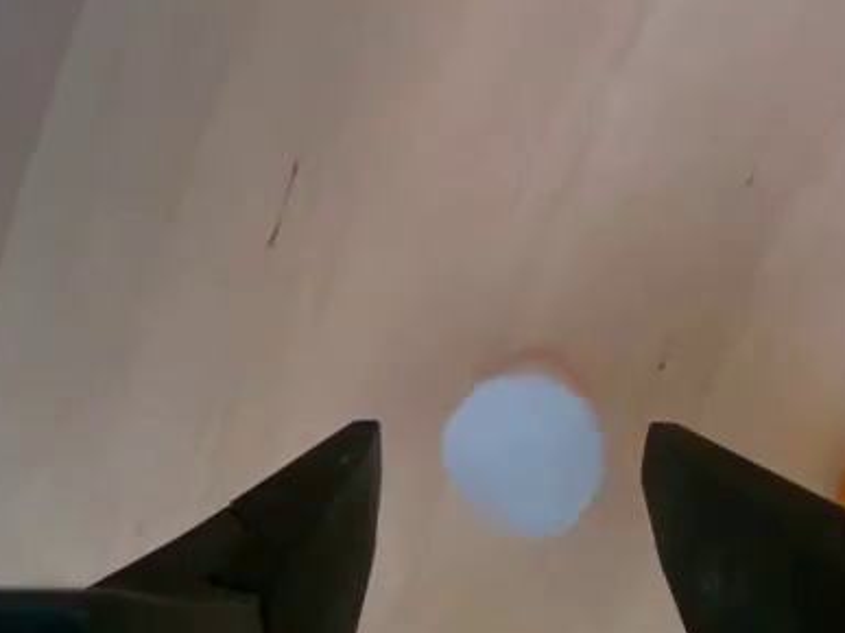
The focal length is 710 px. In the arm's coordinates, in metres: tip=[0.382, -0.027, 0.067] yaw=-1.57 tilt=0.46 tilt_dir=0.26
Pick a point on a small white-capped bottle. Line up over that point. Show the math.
Small white-capped bottle: pixel (520, 450)
Spot straight below the gripper: (512, 465)
Gap right in the picture ≈ 0.001 m
Gap up in the picture ≈ 0.003 m
Picture right, in the arm's axes = (cos(yaw), sin(yaw)) = (cos(-1.57), sin(-1.57)) = (0.001, -1.000)
Picture up, in the arm's axes = (-sin(yaw), cos(yaw)) = (1.000, 0.001)
Move = gap right * picture right + gap up * picture up = 0.001 * (0.001, -1.000) + 0.003 * (1.000, 0.001) = (0.003, -0.001) m
Target = tip + move = (0.382, -0.027) + (0.003, -0.001) = (0.385, -0.028) m
Length of the move = sqrt(0.003^2 + (-0.001)^2) = 0.003 m
Lined up before moving (within 0.02 m)? 0.003 < 0.02, so yes
